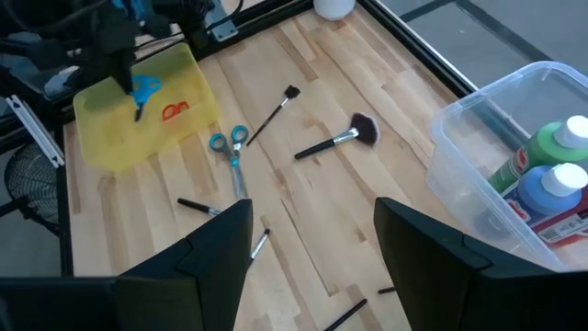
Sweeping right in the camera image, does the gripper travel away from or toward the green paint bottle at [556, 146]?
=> toward
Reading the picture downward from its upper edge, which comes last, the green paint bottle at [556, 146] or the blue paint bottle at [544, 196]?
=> the blue paint bottle
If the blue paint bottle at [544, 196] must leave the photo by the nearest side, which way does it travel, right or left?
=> right
